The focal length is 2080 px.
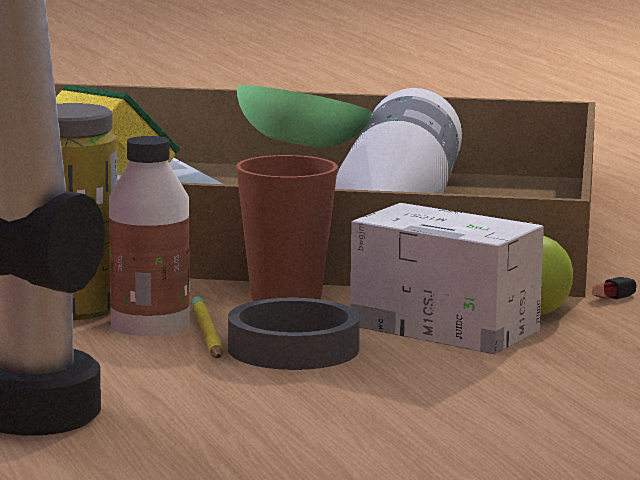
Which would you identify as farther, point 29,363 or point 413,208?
point 413,208

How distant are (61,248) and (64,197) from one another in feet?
0.101

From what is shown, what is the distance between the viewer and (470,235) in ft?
4.731

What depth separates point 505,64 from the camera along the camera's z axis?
8.450 feet

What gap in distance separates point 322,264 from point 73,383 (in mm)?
326

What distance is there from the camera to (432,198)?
5.167ft

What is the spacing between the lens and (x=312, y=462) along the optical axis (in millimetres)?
1232

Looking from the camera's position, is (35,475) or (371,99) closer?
(35,475)

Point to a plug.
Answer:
(615, 288)

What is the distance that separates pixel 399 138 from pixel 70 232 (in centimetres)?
50.1

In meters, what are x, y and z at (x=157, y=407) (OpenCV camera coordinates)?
(-0.104, 0.107, 1.325)

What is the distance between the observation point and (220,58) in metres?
2.598

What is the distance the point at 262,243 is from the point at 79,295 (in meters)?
0.140

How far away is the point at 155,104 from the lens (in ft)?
6.545

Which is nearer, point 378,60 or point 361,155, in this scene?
point 361,155

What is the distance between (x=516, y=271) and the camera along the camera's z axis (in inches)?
56.94

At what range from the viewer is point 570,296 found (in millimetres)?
1579

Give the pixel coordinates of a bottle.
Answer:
(149, 243)

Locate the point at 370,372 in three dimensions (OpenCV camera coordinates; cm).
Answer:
(3.4, 8.9, 139.7)
